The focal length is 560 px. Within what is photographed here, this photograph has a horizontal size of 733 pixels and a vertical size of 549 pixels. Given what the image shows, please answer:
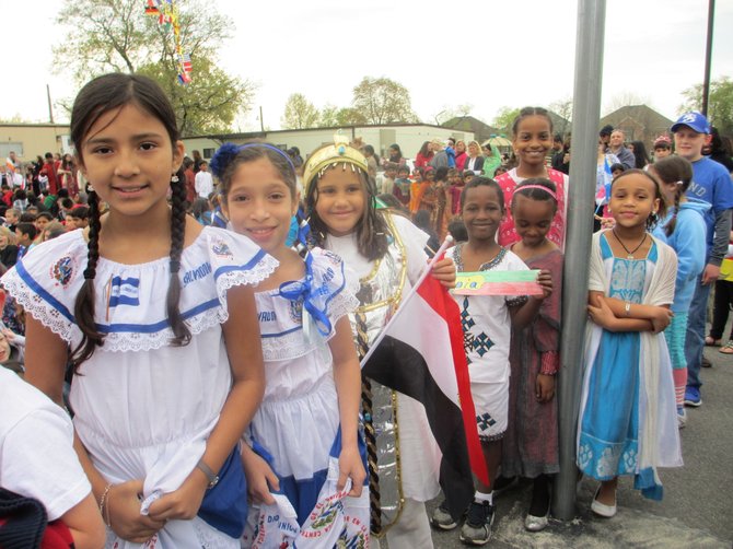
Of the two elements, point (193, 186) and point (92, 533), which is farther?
point (193, 186)

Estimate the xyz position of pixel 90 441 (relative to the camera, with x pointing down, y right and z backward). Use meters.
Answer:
(0.42, -0.70, -1.42)

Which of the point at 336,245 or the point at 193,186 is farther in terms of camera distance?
the point at 193,186

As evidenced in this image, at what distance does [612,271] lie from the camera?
2.80m

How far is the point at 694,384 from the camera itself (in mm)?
4309

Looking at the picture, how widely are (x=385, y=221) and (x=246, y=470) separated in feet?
3.92

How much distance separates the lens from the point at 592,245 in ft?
9.30

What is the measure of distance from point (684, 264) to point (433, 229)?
5356 millimetres

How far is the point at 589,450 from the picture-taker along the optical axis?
2.80 m

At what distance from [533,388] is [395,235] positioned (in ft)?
3.77

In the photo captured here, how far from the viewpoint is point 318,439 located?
5.70ft

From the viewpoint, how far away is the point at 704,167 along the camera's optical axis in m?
4.59

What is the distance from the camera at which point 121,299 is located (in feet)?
4.46

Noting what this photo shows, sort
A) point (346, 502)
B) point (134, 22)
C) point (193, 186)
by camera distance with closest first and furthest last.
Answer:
1. point (346, 502)
2. point (193, 186)
3. point (134, 22)

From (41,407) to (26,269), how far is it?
1.51ft

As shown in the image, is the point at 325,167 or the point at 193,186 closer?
the point at 325,167

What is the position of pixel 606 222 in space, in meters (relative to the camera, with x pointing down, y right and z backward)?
(-0.41, 1.91, -4.43)

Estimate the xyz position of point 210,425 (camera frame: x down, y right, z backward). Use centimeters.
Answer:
(40, -41, -147)

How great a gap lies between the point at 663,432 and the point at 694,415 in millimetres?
1664

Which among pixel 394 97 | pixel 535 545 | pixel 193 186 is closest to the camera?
pixel 535 545

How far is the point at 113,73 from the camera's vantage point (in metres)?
1.38

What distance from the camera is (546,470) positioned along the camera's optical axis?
2.83 m

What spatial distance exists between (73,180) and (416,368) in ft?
54.5
